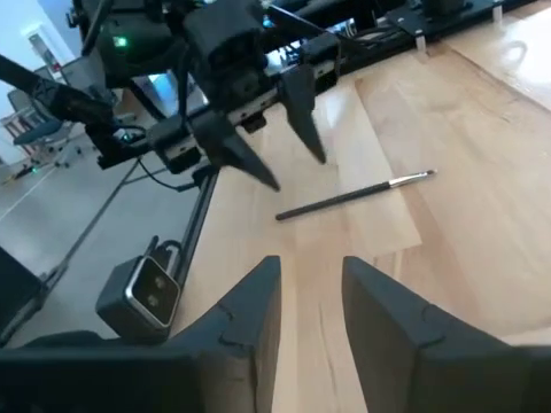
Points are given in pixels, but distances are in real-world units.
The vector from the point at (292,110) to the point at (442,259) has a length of 166 millimeters.
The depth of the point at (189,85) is 321 millimeters.
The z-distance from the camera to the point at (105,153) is 686 millimeters.
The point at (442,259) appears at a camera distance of 237 millimeters.
